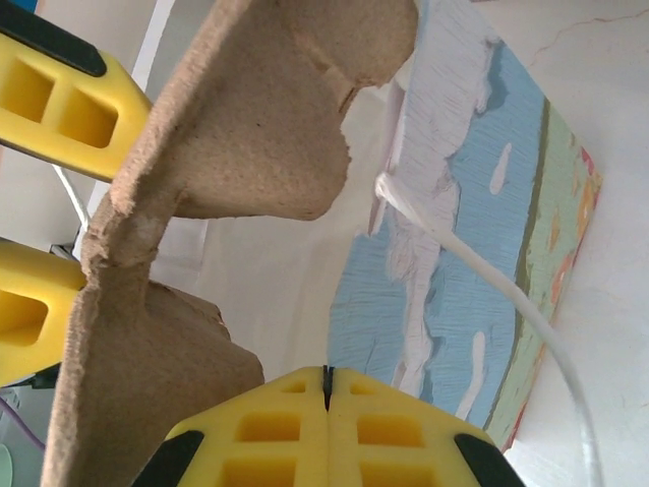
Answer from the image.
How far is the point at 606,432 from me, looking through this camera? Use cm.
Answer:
27.6 centimetres
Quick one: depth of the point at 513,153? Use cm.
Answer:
16.8 centimetres
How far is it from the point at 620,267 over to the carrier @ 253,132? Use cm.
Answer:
30.9 centimetres
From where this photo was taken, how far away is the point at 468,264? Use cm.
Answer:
15.3 centimetres
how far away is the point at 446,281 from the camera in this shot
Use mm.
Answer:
147 millimetres
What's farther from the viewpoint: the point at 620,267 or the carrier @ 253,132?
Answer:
the point at 620,267
